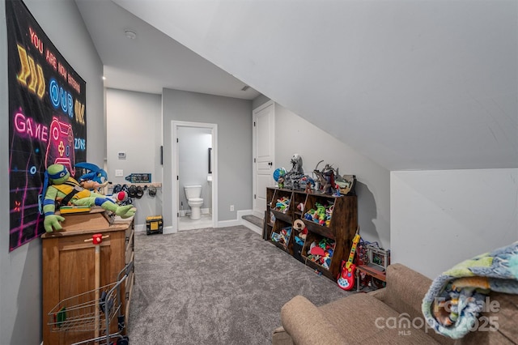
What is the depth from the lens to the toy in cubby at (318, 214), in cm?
256.1
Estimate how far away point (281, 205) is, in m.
3.330
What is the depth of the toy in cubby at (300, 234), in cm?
287.7
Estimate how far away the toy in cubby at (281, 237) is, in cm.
329.7
